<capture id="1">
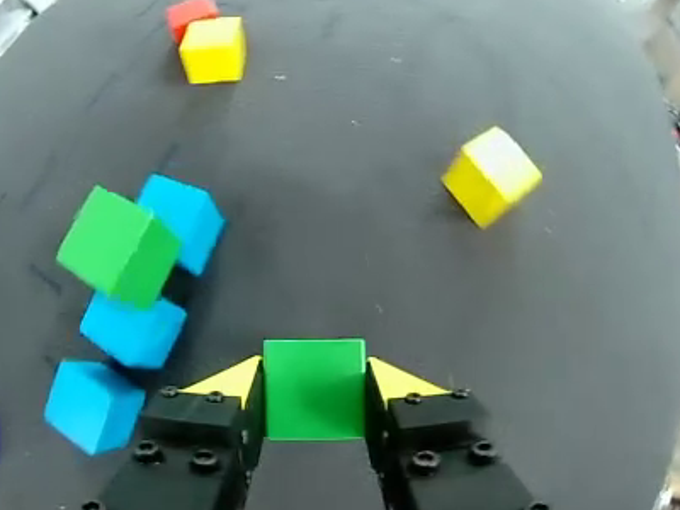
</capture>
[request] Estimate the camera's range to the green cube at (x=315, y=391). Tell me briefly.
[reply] Roughly 3.9 inches.
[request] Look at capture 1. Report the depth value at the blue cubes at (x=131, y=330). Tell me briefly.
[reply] Roughly 4.6 inches.
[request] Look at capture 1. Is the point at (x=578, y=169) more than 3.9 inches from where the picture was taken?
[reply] yes
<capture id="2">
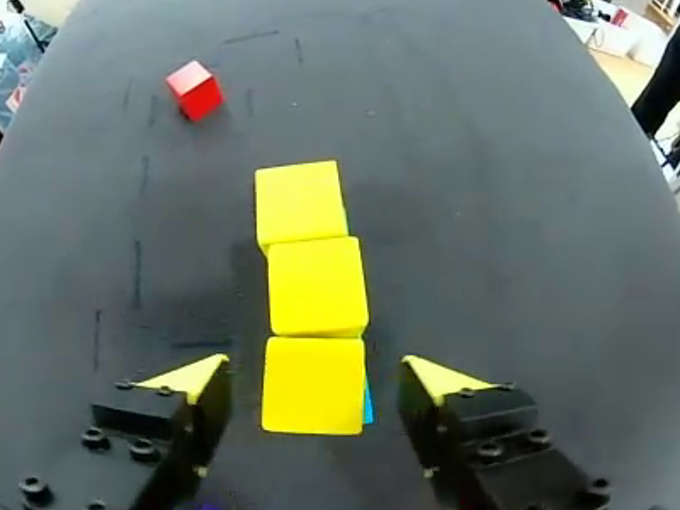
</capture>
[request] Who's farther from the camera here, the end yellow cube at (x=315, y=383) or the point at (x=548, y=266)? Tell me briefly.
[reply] The point at (x=548, y=266).
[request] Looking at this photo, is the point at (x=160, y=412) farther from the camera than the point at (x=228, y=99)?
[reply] no
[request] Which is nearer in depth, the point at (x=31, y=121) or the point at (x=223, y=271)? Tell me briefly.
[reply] The point at (x=223, y=271), by the look of it.
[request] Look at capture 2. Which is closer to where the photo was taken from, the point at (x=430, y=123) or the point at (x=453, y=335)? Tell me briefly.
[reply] The point at (x=453, y=335), by the look of it.
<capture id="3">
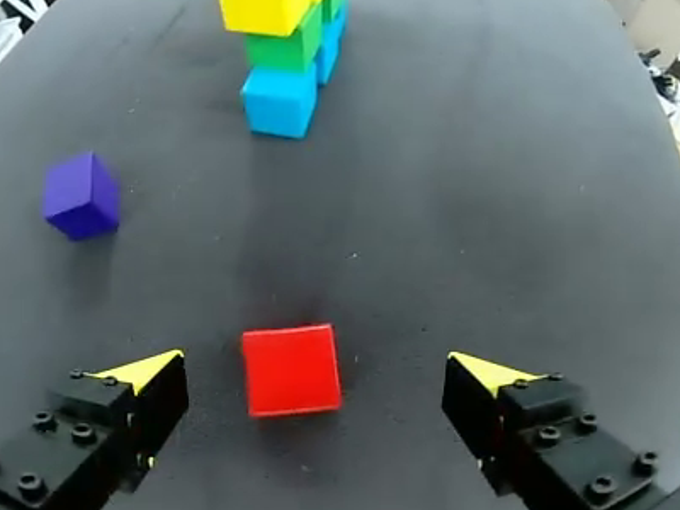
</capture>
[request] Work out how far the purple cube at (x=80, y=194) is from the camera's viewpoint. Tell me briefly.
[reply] Roughly 5.2 inches from the viewpoint.
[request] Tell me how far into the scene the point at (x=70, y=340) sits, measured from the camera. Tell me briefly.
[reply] I'd say 5.4 inches.
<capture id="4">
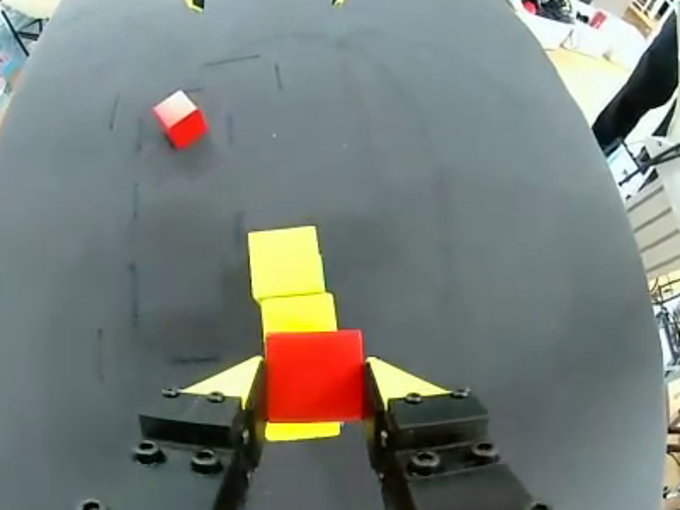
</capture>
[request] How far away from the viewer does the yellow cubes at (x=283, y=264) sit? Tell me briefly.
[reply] Close to 6.1 inches.
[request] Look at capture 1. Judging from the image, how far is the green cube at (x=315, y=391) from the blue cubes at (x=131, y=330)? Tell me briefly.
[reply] Around 2.9 inches, point to point.
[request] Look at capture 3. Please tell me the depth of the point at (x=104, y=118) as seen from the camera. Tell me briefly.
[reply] Estimated at 7.1 inches.
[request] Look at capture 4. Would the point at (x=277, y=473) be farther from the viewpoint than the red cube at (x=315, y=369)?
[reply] yes
